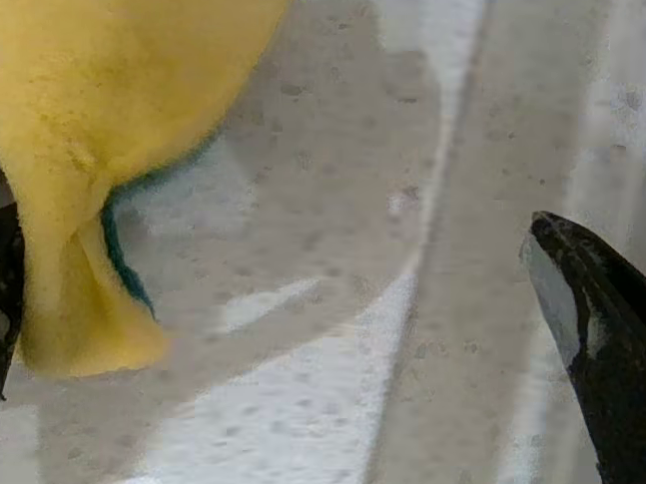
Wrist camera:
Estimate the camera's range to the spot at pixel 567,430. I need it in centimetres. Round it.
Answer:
14 cm
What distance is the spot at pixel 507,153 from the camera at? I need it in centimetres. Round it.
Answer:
16 cm
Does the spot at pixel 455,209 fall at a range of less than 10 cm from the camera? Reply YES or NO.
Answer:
NO
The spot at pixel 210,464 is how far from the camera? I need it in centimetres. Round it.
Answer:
14 cm
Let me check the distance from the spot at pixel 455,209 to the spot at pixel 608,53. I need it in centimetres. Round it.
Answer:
5 cm
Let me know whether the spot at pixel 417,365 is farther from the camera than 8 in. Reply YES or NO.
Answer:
NO
